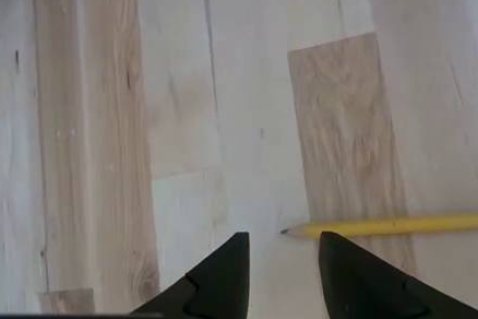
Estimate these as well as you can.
the yellow pencil near (447, 220) ahead of fingertips along the gripper's axis = 2.0 inches
fingertip-to-yellow pencil near (447, 220) lateral offset = right by 3.1 inches
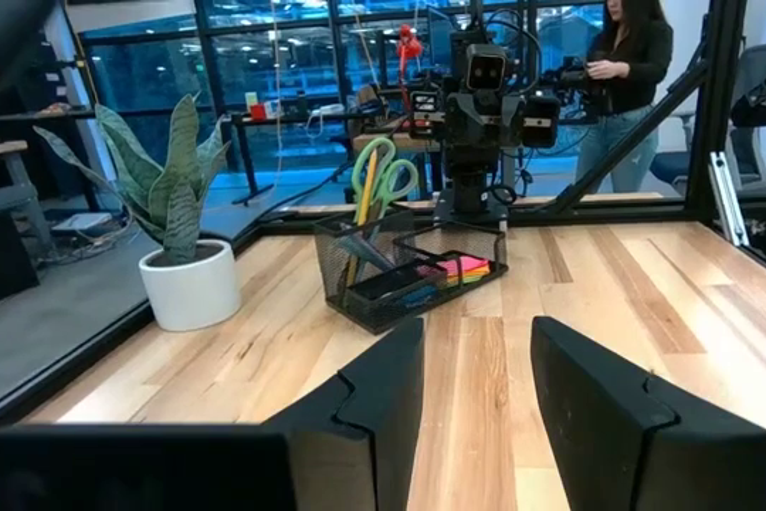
the organizer near (407, 277) ahead of fingertips along the gripper's axis = 15.2 inches
fingertip-to-organizer near (407, 277) lateral offset = left by 1.8 inches
